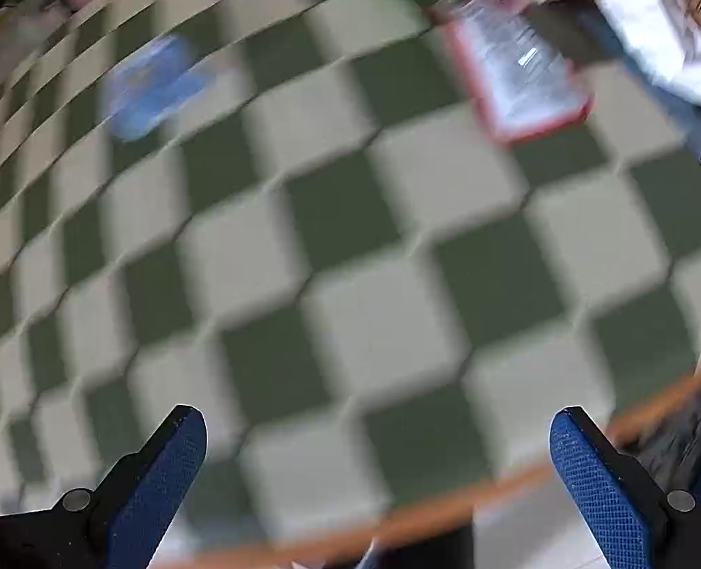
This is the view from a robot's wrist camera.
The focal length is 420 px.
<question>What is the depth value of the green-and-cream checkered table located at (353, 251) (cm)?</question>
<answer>26 centimetres</answer>
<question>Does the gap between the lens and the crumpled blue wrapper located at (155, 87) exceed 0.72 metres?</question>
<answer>no</answer>
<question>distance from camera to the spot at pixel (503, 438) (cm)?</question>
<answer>22 centimetres</answer>
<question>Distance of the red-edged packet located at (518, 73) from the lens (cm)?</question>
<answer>26 centimetres</answer>
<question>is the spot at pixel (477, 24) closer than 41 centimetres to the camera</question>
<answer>yes</answer>
